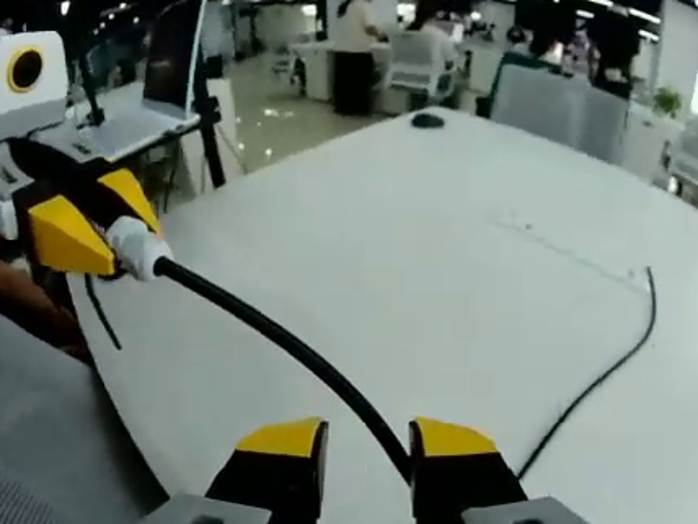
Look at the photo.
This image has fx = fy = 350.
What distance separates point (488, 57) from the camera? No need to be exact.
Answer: 180in
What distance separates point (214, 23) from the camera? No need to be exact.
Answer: 161in
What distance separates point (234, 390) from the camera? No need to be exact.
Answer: 12in
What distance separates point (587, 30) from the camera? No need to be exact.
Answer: 84in
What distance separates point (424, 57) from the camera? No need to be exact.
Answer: 100in
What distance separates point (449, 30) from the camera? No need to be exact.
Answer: 114in
